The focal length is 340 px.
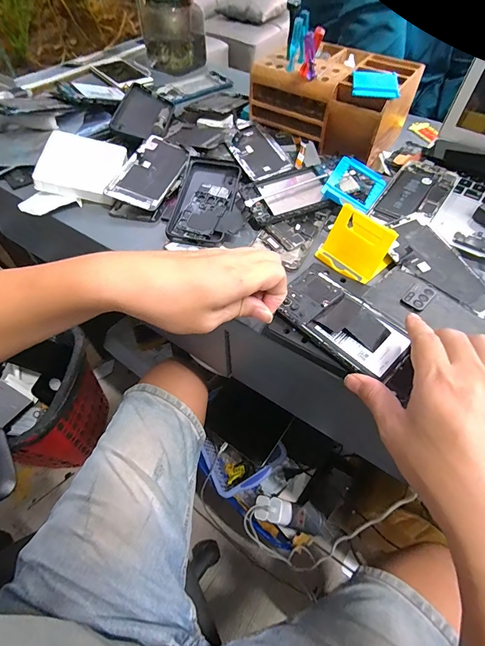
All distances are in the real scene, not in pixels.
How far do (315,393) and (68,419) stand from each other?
56.5 cm

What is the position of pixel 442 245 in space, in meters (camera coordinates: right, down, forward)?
(0.237, -0.093, 0.404)

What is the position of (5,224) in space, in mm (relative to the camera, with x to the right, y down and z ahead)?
(-810, -335, 1161)

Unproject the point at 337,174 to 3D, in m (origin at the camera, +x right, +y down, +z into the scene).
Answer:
(0.129, -0.201, 0.462)

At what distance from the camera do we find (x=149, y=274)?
27.3cm

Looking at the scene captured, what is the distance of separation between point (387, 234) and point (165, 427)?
38.7 centimetres

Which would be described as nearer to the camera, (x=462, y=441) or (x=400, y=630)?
(x=462, y=441)

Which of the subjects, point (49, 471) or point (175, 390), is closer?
point (175, 390)

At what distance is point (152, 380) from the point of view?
1.812 ft

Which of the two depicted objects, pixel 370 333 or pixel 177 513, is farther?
pixel 177 513

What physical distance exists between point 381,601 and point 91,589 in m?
0.335

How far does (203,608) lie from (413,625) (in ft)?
0.961

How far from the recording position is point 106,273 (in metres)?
0.267

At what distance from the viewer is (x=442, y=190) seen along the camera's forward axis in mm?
455

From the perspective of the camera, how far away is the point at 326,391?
0.760 m

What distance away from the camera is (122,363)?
115.1cm

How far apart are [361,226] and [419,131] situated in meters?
0.338

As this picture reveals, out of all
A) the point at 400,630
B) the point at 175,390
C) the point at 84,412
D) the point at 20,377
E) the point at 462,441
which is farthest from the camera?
the point at 84,412

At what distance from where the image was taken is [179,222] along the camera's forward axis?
0.428m

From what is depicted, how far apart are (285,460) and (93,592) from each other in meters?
0.457

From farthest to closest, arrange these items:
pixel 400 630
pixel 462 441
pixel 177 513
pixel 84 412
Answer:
pixel 84 412 → pixel 177 513 → pixel 400 630 → pixel 462 441

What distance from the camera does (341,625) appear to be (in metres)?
0.387

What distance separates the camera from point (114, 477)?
0.454m
